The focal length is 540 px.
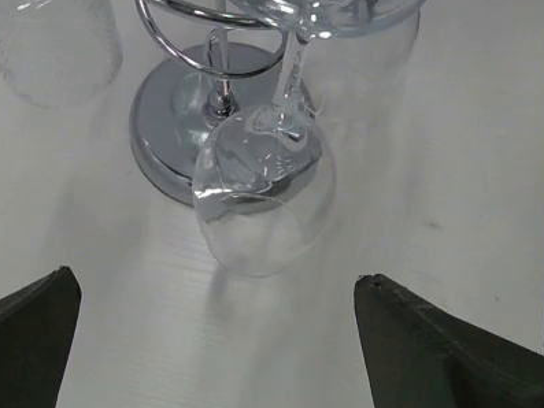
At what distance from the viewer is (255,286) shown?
383mm

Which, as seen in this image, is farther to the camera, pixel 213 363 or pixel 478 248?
pixel 478 248

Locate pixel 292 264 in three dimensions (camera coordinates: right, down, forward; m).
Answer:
(0.014, 0.044, 0.386)

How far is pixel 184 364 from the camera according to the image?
0.357 metres

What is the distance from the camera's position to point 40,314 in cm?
11.7

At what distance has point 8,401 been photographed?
0.333 feet

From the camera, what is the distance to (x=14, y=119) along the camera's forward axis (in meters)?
0.428

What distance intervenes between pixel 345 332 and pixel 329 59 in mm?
234

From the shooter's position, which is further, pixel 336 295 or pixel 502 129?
pixel 502 129

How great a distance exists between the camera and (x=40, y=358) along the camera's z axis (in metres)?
0.116

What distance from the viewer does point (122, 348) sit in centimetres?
35.8

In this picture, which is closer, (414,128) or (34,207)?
(34,207)

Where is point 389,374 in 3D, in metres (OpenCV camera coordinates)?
(0.027, 0.039, 0.123)

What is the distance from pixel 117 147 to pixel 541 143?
0.341 meters

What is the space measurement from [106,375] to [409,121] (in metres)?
0.305

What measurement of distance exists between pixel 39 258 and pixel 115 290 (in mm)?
64

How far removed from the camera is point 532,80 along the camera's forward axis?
47.4 centimetres

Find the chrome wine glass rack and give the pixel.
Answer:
[176, 140]
